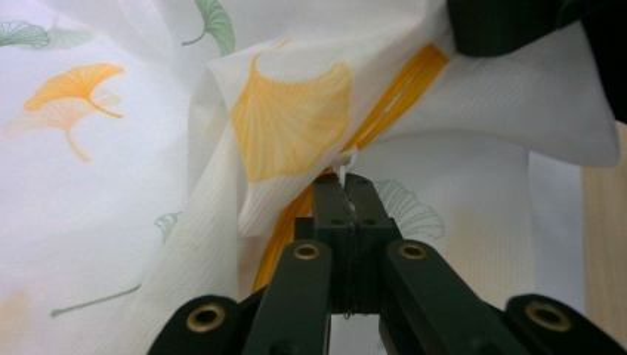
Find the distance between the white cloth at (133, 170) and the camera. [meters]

about 0.157 m

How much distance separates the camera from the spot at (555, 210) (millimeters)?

about 164 mm

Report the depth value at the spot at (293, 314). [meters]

about 0.052 m

